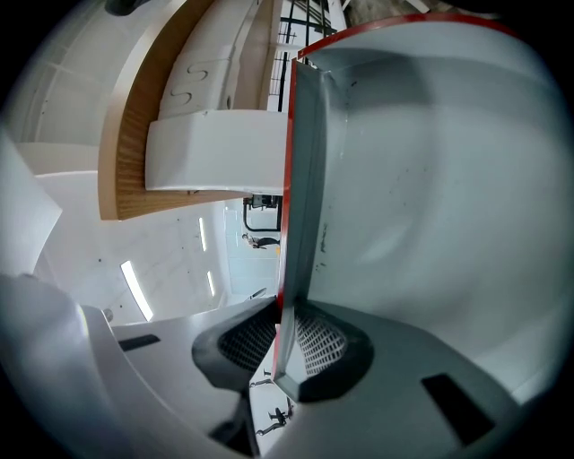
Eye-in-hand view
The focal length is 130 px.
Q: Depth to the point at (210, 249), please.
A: 537.2 centimetres
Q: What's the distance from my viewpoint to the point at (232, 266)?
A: 561.6 centimetres
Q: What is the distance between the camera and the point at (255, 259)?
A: 567.6 centimetres
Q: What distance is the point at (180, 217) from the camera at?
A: 389.7 centimetres
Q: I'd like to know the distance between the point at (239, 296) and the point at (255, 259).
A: 209.6 centimetres
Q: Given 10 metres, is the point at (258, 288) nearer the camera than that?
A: Yes
